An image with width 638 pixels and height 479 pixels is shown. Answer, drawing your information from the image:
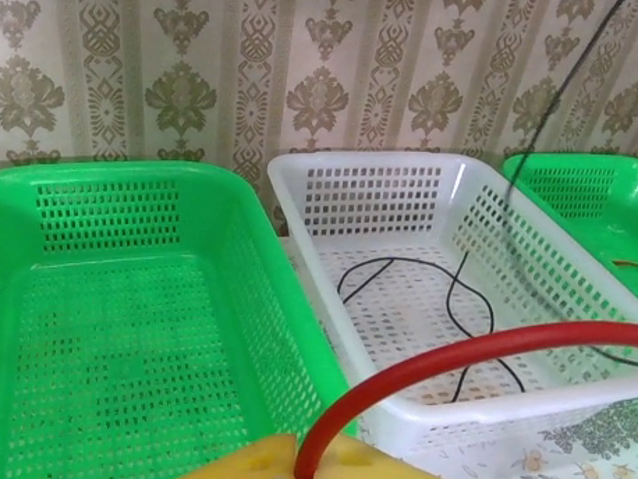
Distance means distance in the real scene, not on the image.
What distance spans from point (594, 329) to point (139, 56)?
0.498m

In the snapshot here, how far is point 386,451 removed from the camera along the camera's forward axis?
0.410 metres

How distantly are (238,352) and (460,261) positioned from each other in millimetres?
297

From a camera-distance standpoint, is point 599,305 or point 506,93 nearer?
point 599,305

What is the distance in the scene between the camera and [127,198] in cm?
53.5

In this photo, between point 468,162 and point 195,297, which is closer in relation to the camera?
point 195,297

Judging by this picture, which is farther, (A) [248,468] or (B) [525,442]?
(B) [525,442]

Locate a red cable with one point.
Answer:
[543, 336]

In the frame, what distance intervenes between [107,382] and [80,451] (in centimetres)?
6.5

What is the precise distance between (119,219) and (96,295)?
83 millimetres

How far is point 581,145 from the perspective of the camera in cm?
73.6

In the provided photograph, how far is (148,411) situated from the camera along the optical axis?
411 mm

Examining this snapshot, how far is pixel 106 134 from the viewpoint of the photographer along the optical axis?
527 millimetres

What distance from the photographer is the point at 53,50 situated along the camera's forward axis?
471 millimetres

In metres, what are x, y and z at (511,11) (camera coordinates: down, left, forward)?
(-0.241, -0.204, 0.591)

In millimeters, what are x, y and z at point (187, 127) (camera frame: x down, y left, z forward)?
(-113, 134, 549)

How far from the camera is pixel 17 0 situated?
0.442m

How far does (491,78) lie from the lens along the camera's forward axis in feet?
2.070
